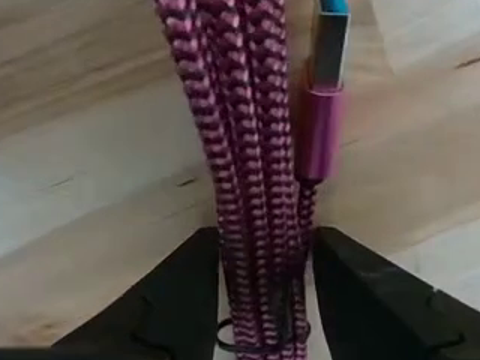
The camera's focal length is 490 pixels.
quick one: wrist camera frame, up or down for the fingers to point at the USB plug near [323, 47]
up
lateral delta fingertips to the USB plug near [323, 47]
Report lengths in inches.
0.3 right
